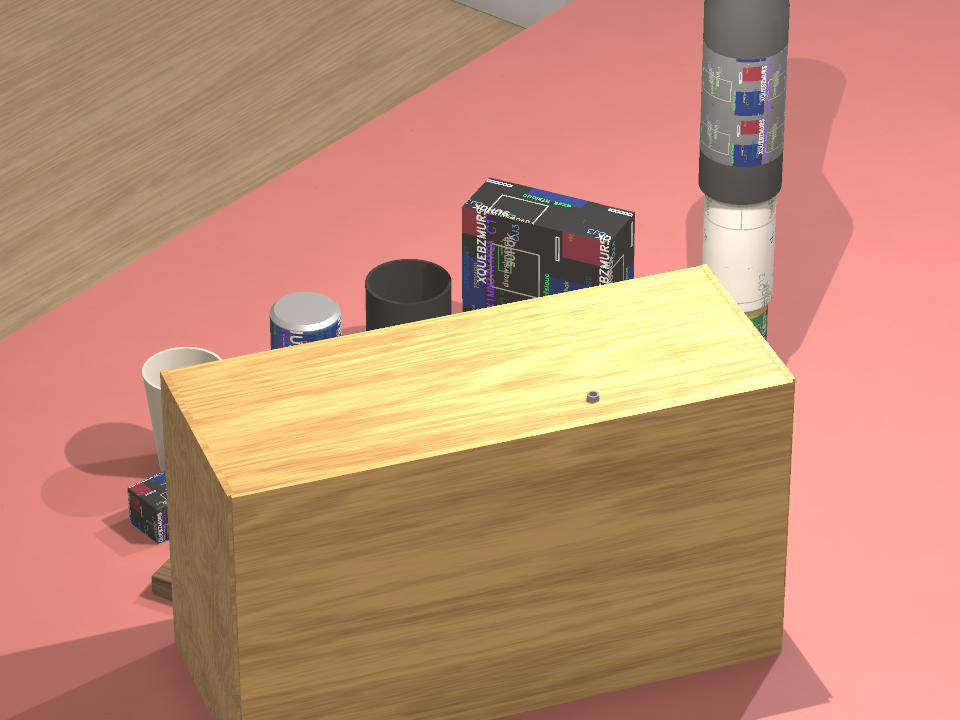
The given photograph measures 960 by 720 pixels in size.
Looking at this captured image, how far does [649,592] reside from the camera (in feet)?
11.063

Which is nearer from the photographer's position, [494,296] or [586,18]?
[494,296]

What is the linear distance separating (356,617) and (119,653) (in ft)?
0.937

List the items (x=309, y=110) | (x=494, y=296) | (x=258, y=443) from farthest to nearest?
(x=309, y=110)
(x=494, y=296)
(x=258, y=443)

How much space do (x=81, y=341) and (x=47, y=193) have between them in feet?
5.632

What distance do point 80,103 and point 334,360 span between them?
2.519m

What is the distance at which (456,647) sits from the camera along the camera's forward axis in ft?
10.924

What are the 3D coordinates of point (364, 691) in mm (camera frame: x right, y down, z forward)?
(-96, 276, 3320)

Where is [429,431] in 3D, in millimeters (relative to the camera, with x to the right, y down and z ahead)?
(-41, 58, 3246)

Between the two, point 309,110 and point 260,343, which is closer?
point 260,343

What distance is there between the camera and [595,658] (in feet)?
11.121

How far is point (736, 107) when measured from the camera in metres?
3.565

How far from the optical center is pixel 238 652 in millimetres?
3254

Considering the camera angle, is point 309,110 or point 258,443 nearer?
point 258,443

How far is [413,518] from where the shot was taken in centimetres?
324.3

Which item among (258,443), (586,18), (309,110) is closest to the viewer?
(258,443)

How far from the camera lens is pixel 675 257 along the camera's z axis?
4009mm

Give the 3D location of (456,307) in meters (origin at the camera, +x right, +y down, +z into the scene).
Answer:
(-0.023, -0.052, 3.931)

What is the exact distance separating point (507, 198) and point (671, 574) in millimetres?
489

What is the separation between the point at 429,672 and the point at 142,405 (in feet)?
1.885

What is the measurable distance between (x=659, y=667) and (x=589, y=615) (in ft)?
0.320

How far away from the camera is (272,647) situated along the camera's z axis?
128.41 inches

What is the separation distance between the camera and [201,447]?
10.587 ft
